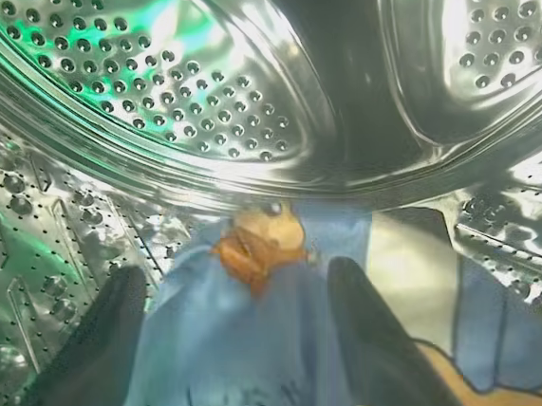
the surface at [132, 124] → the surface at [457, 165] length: 24.0 cm
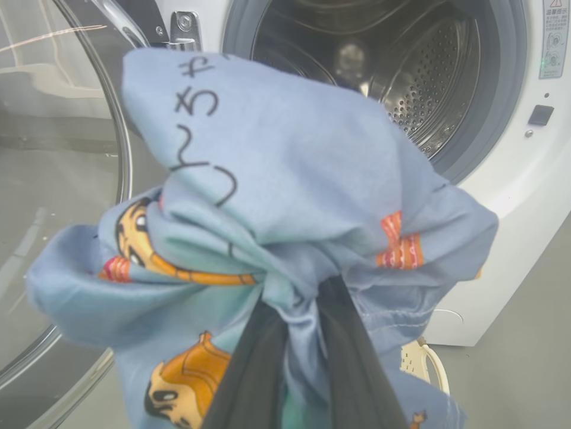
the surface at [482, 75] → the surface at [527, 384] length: 56.2 cm
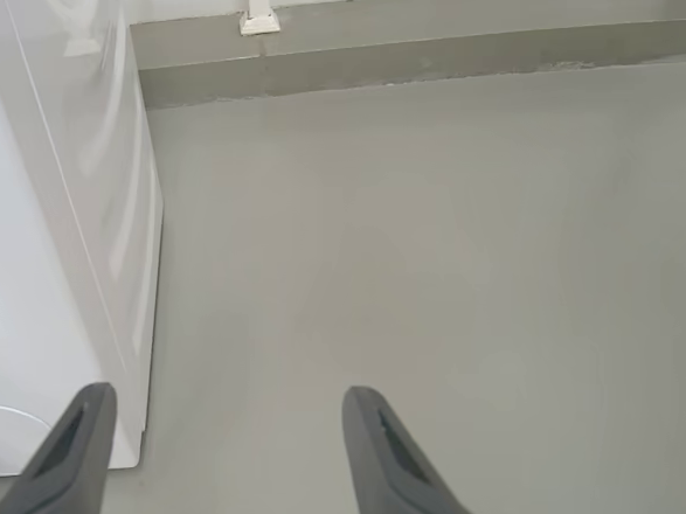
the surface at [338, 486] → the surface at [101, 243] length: 28.1 cm
